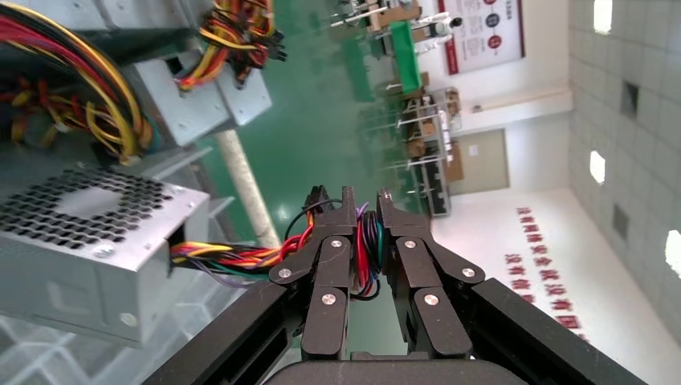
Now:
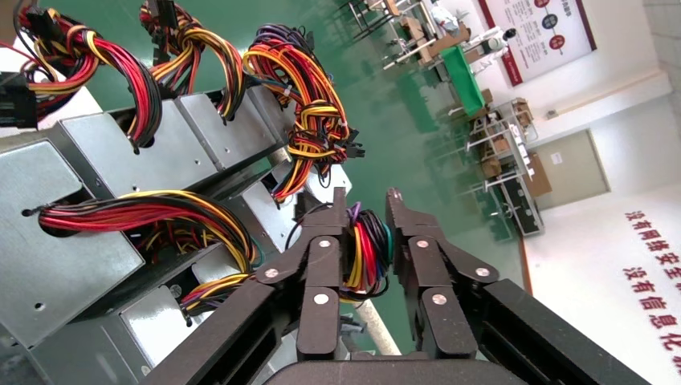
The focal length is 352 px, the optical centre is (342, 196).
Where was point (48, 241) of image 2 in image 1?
out of view
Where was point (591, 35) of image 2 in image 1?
[523, 43]
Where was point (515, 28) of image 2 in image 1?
[461, 18]
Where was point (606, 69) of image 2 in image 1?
[528, 77]
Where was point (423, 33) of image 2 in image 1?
[377, 0]
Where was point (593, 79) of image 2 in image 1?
[516, 84]
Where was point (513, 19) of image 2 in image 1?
[462, 9]
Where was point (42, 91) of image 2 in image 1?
out of view
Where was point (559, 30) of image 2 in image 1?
[498, 31]
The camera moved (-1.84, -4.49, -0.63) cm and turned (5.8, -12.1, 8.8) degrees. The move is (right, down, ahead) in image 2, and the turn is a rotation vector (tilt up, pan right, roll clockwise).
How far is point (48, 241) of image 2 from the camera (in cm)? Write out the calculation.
In image 1: out of view, so can't triangulate
Depth by eye ≈ 16.6 cm
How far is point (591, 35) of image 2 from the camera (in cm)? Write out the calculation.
In image 1: (523, 43)
Lens distortion: small
Corrected for the turn = (523, 43) rotated by (-5.8, 12.1, -8.8) degrees = (591, 33)
Shift in y = 33 − 35 = -2 px, too small to triangulate
Depth by eye ≈ 515.7 cm
